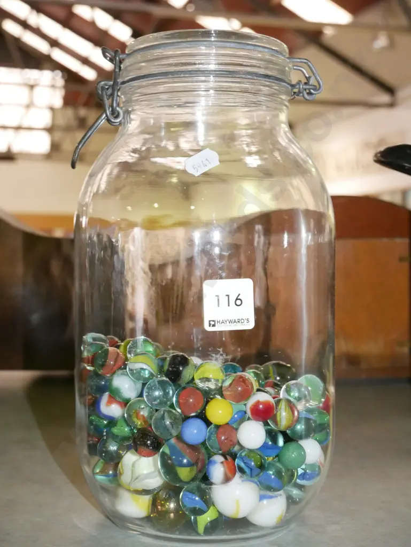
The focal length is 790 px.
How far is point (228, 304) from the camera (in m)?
0.407
